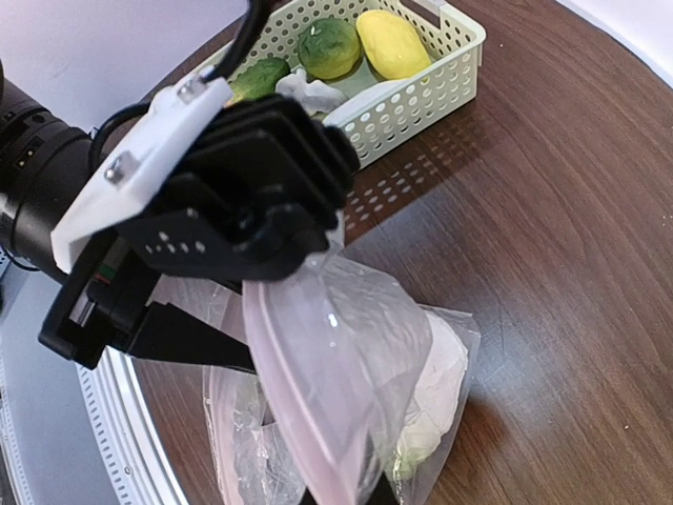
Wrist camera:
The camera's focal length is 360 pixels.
How far does the spot at pixel (x=66, y=169) lie from the point of view of this shot, in cm?
From the lens, the spot at pixel (x=66, y=169) is about 9.7 centimetres away.

How far does the spot at pixel (x=518, y=99) lie from the point of view of this shot, in cm?
From the lens, the spot at pixel (x=518, y=99) is about 30.6 centimetres away.

How far does the spot at pixel (x=415, y=261) lie from the point of view of this shot, in cm?
From the lens, the spot at pixel (x=415, y=261) is about 29.6 centimetres away.

How far does the spot at pixel (x=462, y=101) lie from the point of view of this shot, in cm?
From the lens, the spot at pixel (x=462, y=101) is about 31.3 centimetres away.

How far does the spot at pixel (x=569, y=361) lie from the point of view of this shot, in cm?
From the lens, the spot at pixel (x=569, y=361) is about 23.1 centimetres away.

